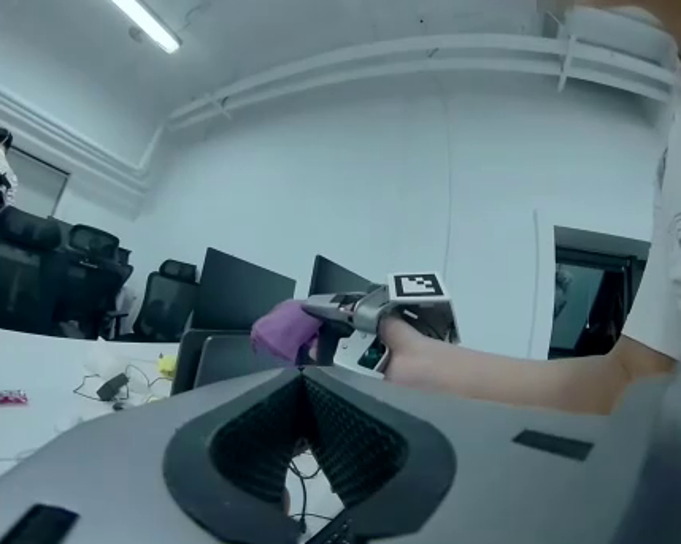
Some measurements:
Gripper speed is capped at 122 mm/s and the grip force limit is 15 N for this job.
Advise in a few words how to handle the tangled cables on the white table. Lift gently, without tugging.
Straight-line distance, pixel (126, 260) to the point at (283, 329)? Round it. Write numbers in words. Two hundred seventy-three centimetres.
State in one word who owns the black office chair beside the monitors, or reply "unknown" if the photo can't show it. Unknown
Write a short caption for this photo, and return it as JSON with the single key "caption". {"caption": "A wrist-camera view of an office with white walls, dark monitors, black chairs and an arm reaching across with a gripper device"}
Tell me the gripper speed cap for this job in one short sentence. The gripper speed is capped at 122 mm/s.
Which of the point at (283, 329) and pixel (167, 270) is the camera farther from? Pixel (167, 270).
